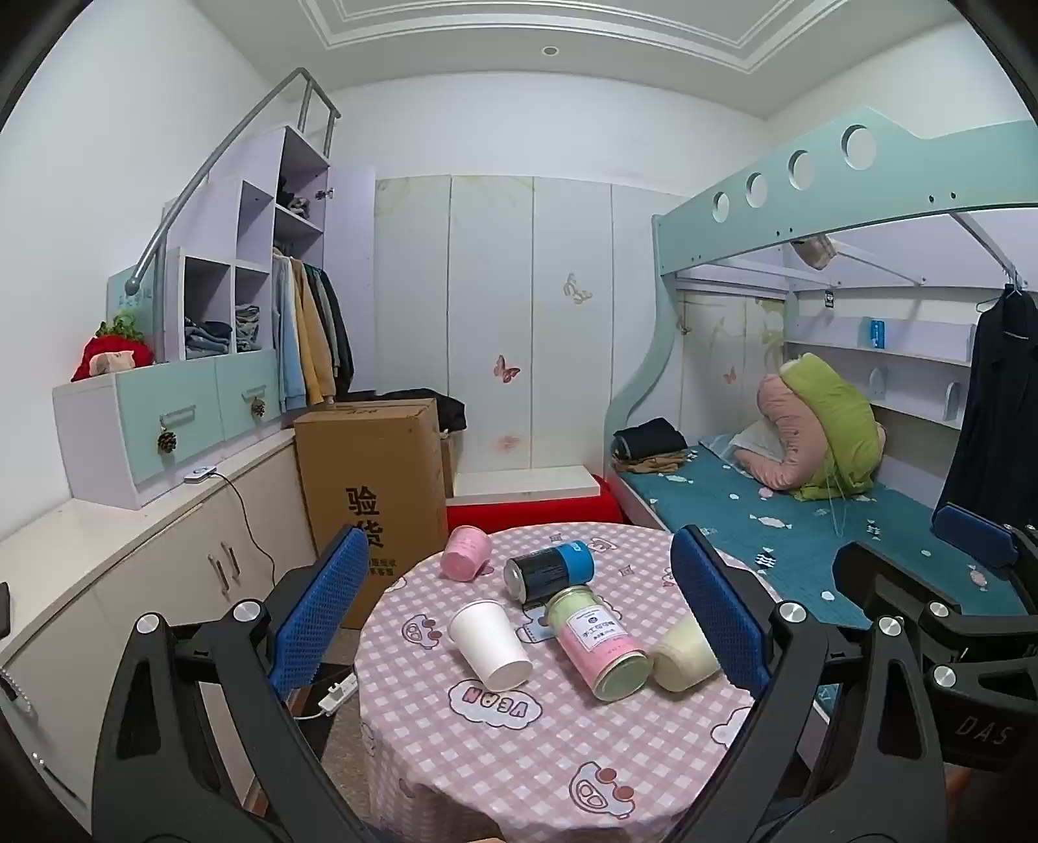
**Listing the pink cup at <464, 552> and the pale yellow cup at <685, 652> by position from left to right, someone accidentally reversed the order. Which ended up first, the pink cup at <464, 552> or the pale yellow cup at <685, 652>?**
the pale yellow cup

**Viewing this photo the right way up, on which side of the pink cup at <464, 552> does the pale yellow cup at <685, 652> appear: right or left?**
right

